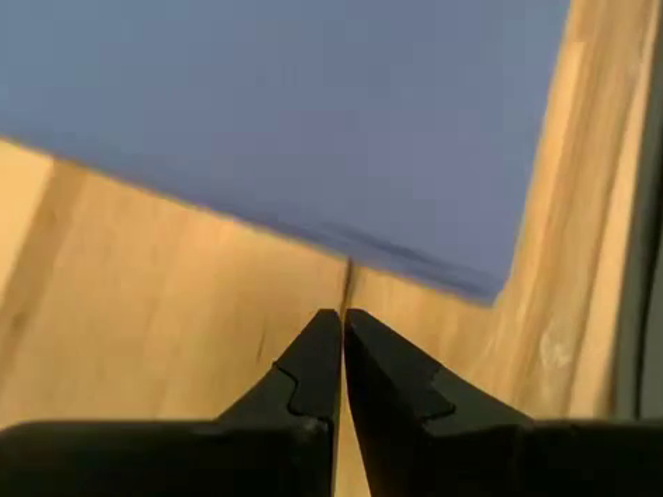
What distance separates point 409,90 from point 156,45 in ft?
0.238

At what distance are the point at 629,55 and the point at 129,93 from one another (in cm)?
15.5

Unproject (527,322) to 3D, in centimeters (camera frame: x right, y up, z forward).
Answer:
(5.6, -2.1, 13.4)

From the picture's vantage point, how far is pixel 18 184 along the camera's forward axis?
0.112m

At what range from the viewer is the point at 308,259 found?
124mm

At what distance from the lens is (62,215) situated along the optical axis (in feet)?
0.370

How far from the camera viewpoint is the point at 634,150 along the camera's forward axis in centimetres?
14.8

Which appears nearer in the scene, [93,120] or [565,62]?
[93,120]

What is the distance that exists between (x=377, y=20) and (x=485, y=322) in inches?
3.69

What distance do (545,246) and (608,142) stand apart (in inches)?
1.61

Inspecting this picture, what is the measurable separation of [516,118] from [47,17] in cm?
13.6

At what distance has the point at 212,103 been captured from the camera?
123mm

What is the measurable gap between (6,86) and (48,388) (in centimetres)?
7.9

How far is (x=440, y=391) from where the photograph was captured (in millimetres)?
67

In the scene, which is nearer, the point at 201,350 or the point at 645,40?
the point at 201,350

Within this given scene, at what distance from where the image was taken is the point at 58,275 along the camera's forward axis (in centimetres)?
11.1

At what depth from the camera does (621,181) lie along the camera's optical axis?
14.6 cm

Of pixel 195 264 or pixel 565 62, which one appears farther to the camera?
pixel 565 62

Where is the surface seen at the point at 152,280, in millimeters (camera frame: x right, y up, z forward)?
(-47, -8, 115)

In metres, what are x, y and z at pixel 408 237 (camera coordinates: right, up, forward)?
(0.021, 0.003, 0.130)

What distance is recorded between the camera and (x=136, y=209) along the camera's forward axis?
0.117 metres
